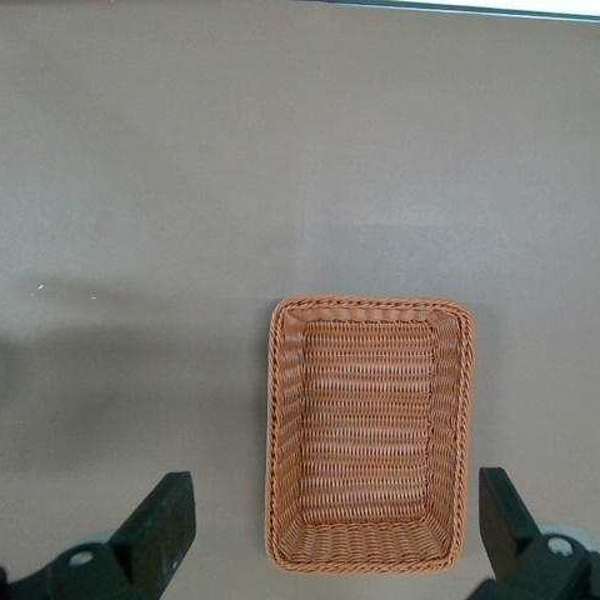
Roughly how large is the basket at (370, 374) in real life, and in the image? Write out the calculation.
Actual size ≈ 33.6 cm
Edge pixels: (366, 572), (372, 298)
Apparent size = √((372 - 366)² + (572 - 298)²) = 274 px
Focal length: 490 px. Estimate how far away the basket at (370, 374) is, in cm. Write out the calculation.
Depth = focal length × actual size / apparent size = 490 × 33.6 / 274 = 60.1 cm
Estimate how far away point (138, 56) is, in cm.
60.6
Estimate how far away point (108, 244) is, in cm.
61.6
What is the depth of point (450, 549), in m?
0.598
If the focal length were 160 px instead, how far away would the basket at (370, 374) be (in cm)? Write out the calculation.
Depth = focal length × actual size / apparent size = 160 × 33.6 / 274 = 19.6 cm
